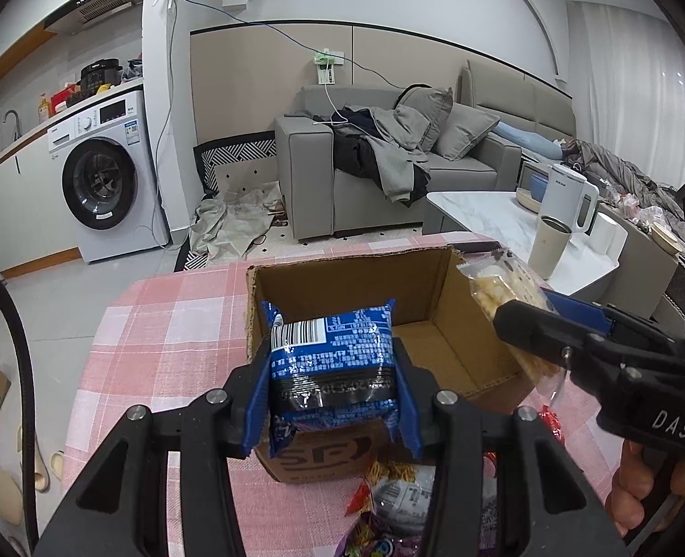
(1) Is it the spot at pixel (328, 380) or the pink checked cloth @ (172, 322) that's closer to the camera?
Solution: spot at pixel (328, 380)
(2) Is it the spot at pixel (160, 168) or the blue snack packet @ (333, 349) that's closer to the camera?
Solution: blue snack packet @ (333, 349)
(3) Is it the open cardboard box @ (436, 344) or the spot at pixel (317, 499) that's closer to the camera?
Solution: spot at pixel (317, 499)
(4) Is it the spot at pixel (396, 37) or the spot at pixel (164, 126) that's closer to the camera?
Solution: spot at pixel (164, 126)
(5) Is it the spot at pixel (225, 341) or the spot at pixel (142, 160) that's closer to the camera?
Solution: spot at pixel (225, 341)
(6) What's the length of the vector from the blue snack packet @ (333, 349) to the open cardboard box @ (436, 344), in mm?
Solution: 297
